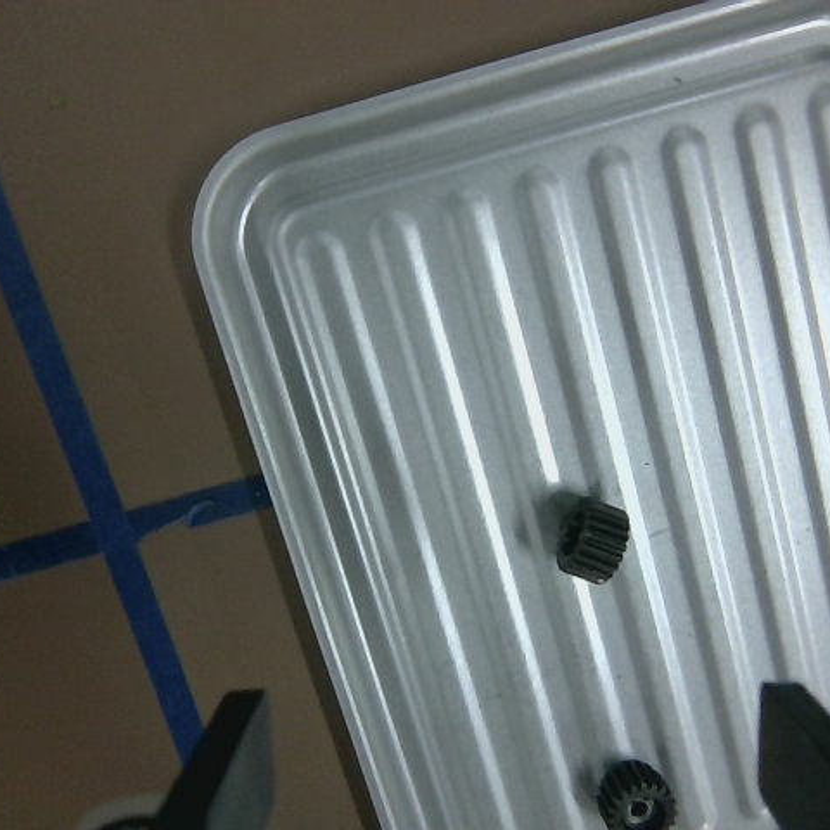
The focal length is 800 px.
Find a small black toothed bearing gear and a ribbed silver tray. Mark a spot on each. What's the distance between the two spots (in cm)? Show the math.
Small black toothed bearing gear: pixel (637, 799), depth ≈ 23.7 cm
Ribbed silver tray: pixel (659, 267), depth ≈ 22.0 cm
Offset in the image plane ≈ 15.4 cm
Depth offset = 23.7 − 22.0 = 1.7 cm
Total distance = √(offset in the image plane² + depth offset²) = √(15.4² + 1.7²) = 15.5 cm
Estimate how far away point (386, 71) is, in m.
0.209
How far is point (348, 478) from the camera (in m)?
0.226
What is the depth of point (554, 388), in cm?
22.5
